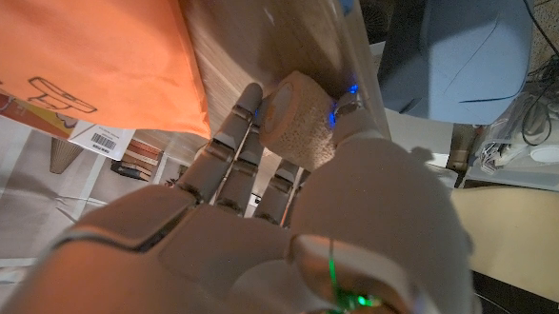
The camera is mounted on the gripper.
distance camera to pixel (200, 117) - 20.3 cm.
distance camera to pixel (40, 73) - 11.9 cm.
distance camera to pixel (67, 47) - 10.6 cm.
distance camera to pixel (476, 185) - 153.9 cm.
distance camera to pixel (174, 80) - 14.1 cm.
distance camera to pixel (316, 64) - 13.3 cm.
